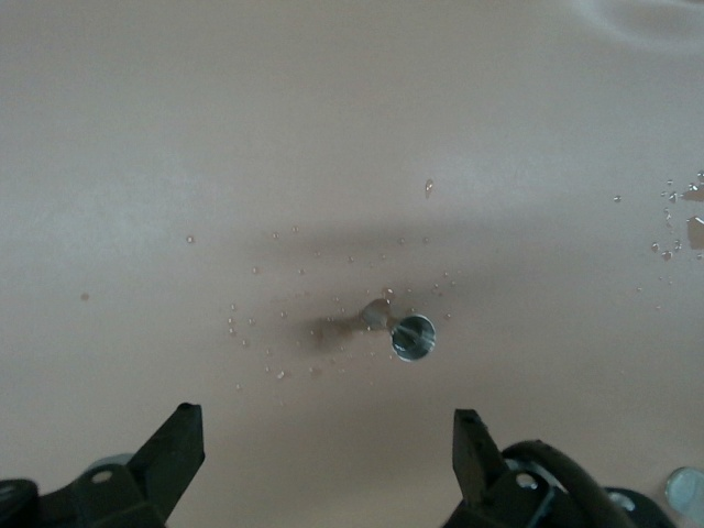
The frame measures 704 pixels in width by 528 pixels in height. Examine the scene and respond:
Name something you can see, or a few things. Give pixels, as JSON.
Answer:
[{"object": "metal cup", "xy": [414, 336]}]

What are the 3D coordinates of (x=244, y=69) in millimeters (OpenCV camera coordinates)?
(-124, -222, 474)

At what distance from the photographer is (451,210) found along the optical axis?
548mm

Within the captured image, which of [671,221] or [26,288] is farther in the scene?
[671,221]

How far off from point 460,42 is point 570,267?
0.338 meters

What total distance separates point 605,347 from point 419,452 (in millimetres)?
319

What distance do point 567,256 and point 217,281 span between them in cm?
47.0

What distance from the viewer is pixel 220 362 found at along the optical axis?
1.643 feet

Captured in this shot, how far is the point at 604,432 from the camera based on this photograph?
645 mm

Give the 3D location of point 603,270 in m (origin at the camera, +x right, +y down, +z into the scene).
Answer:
(0.359, 0.002, 0.614)

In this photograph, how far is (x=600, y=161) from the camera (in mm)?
593

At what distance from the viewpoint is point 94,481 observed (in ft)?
0.338

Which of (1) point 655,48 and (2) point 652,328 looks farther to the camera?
(2) point 652,328

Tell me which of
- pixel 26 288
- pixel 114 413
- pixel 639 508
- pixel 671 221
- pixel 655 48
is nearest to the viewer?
pixel 639 508

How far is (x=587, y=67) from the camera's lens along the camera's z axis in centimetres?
57.2

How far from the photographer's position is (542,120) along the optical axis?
22.26 inches

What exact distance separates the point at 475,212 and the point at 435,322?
0.153 metres

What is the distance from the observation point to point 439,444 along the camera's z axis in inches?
22.84
